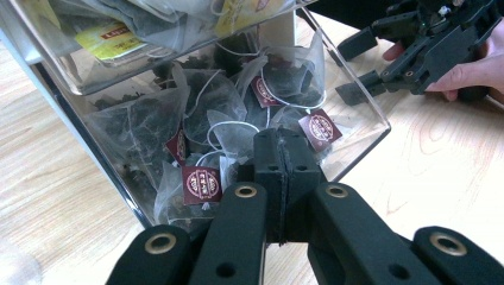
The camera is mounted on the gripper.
Can I get the width of the small maroon tag seen at 199,182? In centimeters, please. 1.3
camera to the small maroon tag seen at 199,182 distance pls
In centimeters, please. 9.7
